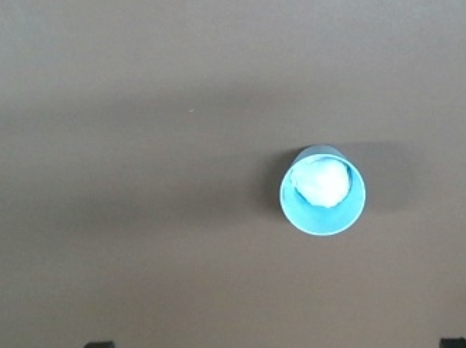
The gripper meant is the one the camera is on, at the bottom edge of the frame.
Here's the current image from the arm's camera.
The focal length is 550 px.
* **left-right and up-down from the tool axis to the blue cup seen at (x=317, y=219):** 0.6 inches to the right / 2.2 inches down.
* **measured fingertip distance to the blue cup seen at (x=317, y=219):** 14.9 inches.
